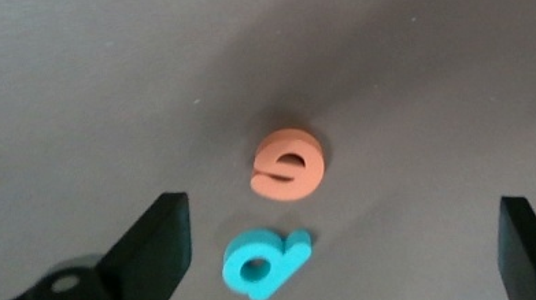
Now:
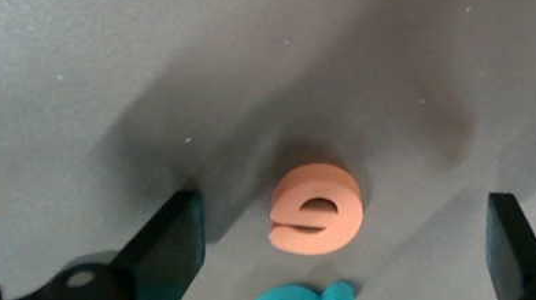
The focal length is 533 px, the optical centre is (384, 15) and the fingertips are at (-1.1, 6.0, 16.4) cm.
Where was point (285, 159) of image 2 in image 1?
[270, 120]
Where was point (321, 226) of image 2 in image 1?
[291, 177]
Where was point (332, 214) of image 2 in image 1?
[301, 168]
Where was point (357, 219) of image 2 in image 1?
[319, 175]
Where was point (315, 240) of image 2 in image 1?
[286, 188]
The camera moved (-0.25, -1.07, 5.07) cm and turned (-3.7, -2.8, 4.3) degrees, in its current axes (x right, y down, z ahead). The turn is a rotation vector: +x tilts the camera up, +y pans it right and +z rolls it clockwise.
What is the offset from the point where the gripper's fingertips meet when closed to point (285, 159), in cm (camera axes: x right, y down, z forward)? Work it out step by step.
Same point in image 1: (270, 120)
Lens distortion: small
Without the rotation = (270, 120) rotated by (3.7, 2.8, -4.3) degrees = (305, 91)
Parallax in y = 91 − 159 = -68 px
Pixels from centre = 91 − 15 = 76 px
Depth = (focal length × move down − pixels from centre × move ahead) ÷ parallax = (533 × (-1.07) − 76 × 5.07) ÷ (-68) = (-570.31 − 385.32) ÷ (-68) = -955.63 ÷ (-68) = 14.1 cm
Right of the camera = (x − centre x) × depth ÷ focal length = (285 − 384) × 14.1 ÷ 533 = -2.6 cm
Down from the camera = (y − centre y) × depth ÷ focal length = (159 − 15) × 14.1 ÷ 533 = 3.8 cm
Offset = (right, down, depth) − fingertips = (-2.6, 3.8, 14.1) − (-1.1, 6.0, 16.4) = (-1.5, -2.2, -2.3) cm
Between the fingers? no
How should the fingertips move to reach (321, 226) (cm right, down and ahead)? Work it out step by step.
Same point in image 1: (291, 177)
Lens distortion: small
Without the rotation = (291, 177) rotated by (3.7, 2.8, -4.3) degrees = (330, 145)
Parallax in y = 145 − 226 = -81 px
Pixels from centre = 145 − 15 = 130 px
Depth = (focal length × move down − pixels from centre × move ahead) ÷ parallax = (533 × (-1.07) − 130 × 5.07) ÷ (-81) = (-570.31 − 659.1) ÷ (-81) = -1229.41 ÷ (-81) = 15.2 cm
Right of the camera = (x − centre x) × depth ÷ focal length = (321 − 384) × 15.2 ÷ 533 = -1.8 cm
Down from the camera = (y − centre y) × depth ÷ focal length = (226 − 15) × 15.2 ÷ 533 = 6.0 cm
Offset = (right, down, depth) − fingertips = (-1.8, 6.0, 15.2) − (-1.1, 6.0, 16.4) = (-0.7, 0.0, -1.2) cm
Between the fingers? yes
